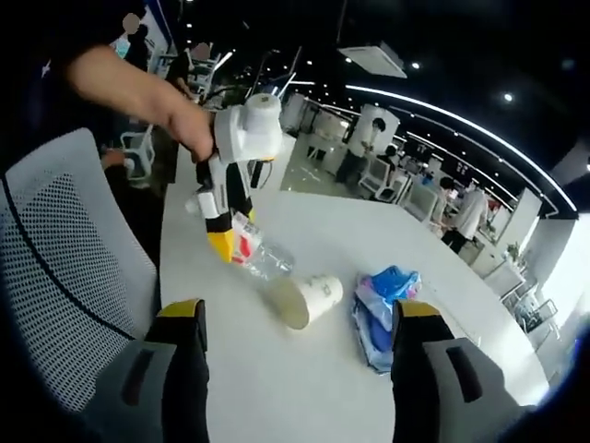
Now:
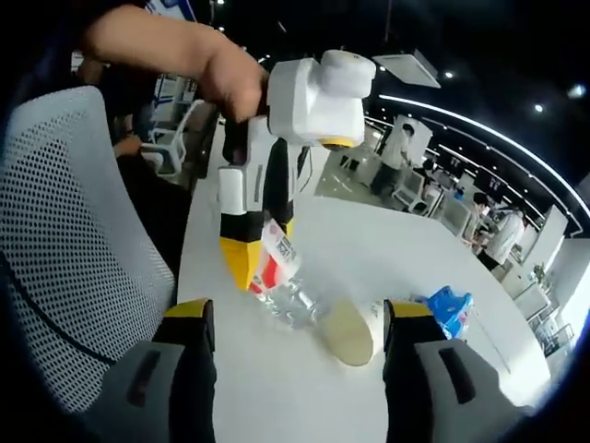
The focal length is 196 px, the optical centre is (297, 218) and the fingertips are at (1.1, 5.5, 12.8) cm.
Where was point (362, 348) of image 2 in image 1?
[301, 314]
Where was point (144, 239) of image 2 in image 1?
[132, 239]
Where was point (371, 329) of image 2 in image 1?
[305, 298]
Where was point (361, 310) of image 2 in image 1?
[299, 284]
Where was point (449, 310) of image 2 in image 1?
[396, 287]
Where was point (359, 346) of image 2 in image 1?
[299, 313]
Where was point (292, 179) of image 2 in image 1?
[246, 183]
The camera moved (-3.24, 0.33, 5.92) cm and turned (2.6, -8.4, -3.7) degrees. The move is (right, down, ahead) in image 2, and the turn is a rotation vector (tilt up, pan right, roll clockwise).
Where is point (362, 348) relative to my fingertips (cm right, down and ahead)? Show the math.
Match in image 1: (301, 314)
Lens distortion: too large to triangulate
Estimated depth ≈ 14.8 cm
Right of the camera ≈ 6.2 cm
Down from the camera ≈ 12.4 cm
Offset = (right, down, depth) - fingertips = (6.2, 12.4, 14.8) - (1.1, 5.5, 12.8) = (5.1, 6.9, 2.0) cm
Is that point where the fingertips would close? no
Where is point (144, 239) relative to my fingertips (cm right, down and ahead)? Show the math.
Match in image 1: (132, 239)
Lens distortion: too large to triangulate
Estimated depth ≈ 14.5 cm
Right of the camera ≈ -14.8 cm
Down from the camera ≈ 2.1 cm
Offset = (right, down, depth) - fingertips = (-14.8, 2.1, 14.5) - (1.1, 5.5, 12.8) = (-15.9, -3.4, 1.7) cm
Is that point where the fingertips would close? no
